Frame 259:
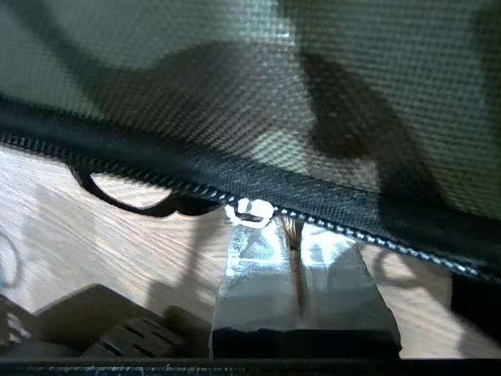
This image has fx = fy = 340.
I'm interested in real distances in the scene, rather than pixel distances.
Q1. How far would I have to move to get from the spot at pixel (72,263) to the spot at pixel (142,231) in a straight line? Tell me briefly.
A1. Best guess: 0.143 metres.

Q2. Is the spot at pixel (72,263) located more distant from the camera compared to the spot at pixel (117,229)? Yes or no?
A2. yes

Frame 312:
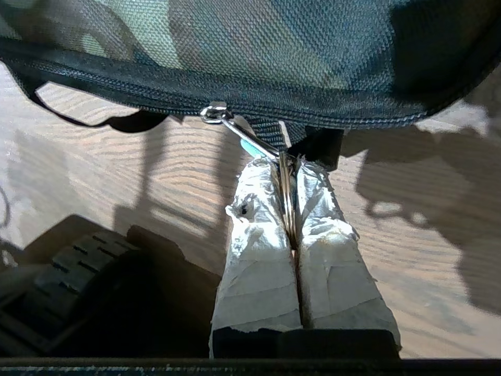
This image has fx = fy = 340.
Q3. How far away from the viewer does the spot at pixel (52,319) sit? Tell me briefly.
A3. Looks like 0.307 metres.

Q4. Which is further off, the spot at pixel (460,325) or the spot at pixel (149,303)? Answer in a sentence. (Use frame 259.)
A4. My answer is the spot at pixel (149,303).

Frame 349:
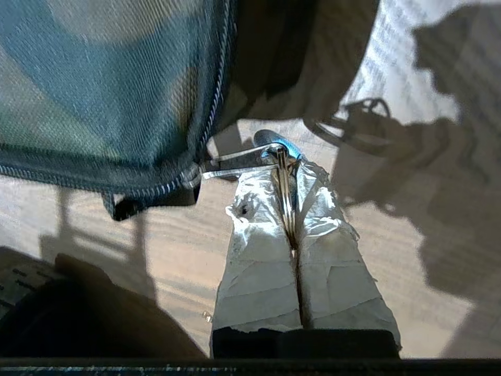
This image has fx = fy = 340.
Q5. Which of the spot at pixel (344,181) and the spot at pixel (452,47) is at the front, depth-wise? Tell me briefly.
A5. The spot at pixel (452,47), I think.

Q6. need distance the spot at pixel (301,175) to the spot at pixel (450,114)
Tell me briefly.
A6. 0.171 metres or so.

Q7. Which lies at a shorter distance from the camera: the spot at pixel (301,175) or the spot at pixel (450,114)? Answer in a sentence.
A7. It's the spot at pixel (301,175).

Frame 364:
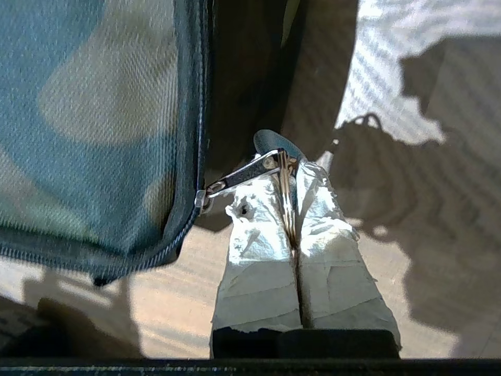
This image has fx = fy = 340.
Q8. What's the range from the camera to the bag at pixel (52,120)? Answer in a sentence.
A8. I'd estimate 0.109 metres.

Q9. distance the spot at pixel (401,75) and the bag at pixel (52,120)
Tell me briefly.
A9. Estimated: 0.203 metres.

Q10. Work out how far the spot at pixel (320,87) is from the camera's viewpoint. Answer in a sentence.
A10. It's 0.237 metres away.

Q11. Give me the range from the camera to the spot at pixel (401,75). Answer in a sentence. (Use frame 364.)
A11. It's about 0.219 metres away.

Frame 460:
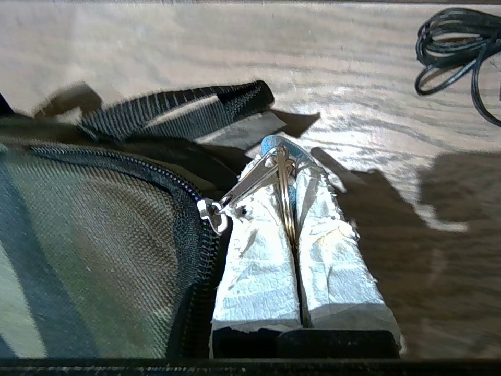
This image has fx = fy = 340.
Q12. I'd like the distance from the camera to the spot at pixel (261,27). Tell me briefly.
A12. Roughly 0.263 metres.

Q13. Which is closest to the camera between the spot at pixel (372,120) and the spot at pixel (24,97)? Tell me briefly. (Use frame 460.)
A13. The spot at pixel (372,120), by the look of it.

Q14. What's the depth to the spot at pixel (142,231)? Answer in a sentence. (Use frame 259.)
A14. The camera is 0.323 metres from the spot at pixel (142,231).

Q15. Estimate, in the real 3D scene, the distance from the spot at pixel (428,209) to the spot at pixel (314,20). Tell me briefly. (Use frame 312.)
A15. 0.213 metres or so.

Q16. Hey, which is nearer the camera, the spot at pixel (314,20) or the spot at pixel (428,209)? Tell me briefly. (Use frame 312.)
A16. The spot at pixel (314,20), by the look of it.

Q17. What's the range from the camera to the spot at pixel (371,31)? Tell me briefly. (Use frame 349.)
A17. Roughly 0.215 metres from the viewpoint.

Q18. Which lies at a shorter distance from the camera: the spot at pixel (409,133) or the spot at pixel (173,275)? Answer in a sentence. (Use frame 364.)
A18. The spot at pixel (409,133) sits closer.

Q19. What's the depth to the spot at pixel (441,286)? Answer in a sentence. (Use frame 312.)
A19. It's about 0.276 metres away.

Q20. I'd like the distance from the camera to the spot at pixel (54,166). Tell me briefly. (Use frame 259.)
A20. Close to 0.361 metres.

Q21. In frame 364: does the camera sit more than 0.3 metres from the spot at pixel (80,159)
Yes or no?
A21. no

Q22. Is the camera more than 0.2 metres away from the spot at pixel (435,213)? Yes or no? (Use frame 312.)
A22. yes

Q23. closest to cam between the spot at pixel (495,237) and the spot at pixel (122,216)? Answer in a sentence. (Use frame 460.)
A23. The spot at pixel (122,216) is nearer.

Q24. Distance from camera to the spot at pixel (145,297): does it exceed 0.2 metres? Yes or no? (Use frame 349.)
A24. yes

